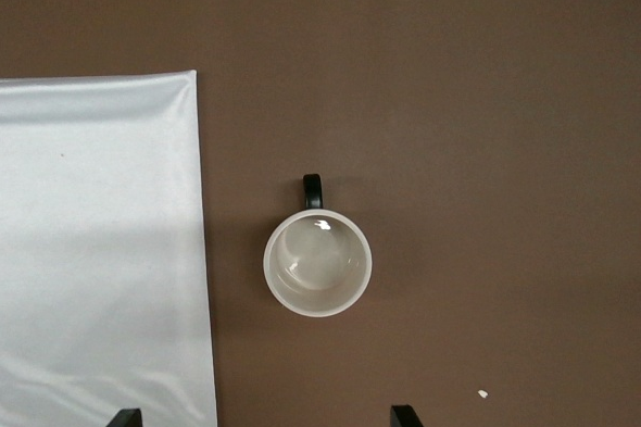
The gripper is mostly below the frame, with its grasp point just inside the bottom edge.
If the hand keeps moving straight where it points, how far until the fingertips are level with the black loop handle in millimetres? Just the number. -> 260
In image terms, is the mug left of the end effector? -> No
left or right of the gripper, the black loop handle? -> right
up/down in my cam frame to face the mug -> up
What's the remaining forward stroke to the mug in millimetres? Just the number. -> 293
